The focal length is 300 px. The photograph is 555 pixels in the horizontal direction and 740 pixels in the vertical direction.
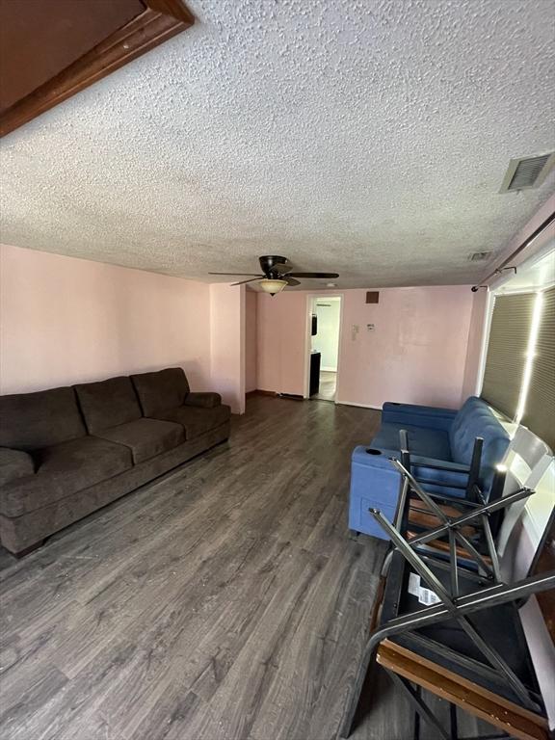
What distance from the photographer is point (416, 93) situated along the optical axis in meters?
0.83

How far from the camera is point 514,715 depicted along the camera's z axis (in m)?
0.85

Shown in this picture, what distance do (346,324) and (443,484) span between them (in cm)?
398

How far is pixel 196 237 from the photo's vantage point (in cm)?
225

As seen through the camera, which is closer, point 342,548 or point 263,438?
point 342,548

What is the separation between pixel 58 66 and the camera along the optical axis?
30.1 inches

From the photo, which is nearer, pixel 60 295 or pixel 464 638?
pixel 464 638

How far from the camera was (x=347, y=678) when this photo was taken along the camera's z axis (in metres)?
1.31

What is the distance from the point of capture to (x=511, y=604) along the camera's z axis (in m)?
1.16

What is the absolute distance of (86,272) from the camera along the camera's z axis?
3.18 m

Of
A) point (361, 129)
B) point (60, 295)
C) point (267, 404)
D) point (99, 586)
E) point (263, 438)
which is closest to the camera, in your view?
point (361, 129)

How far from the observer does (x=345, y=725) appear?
1.12 metres

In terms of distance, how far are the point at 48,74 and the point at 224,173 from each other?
2.08 ft

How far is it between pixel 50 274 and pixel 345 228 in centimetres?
284

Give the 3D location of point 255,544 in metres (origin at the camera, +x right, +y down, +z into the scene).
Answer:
(-0.15, 1.24, 2.10)

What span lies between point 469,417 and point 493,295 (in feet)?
4.85

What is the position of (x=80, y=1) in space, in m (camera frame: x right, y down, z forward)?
(-0.39, -0.74, 0.59)

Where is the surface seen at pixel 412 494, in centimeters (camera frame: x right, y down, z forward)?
(97, 90, 212)

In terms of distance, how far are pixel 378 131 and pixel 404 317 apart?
14.8ft

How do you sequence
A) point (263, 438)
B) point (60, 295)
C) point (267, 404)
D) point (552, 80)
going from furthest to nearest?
point (267, 404), point (263, 438), point (60, 295), point (552, 80)

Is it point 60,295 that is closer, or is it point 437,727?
point 437,727

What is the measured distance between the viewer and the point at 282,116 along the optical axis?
923mm

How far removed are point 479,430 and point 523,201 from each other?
1442 millimetres
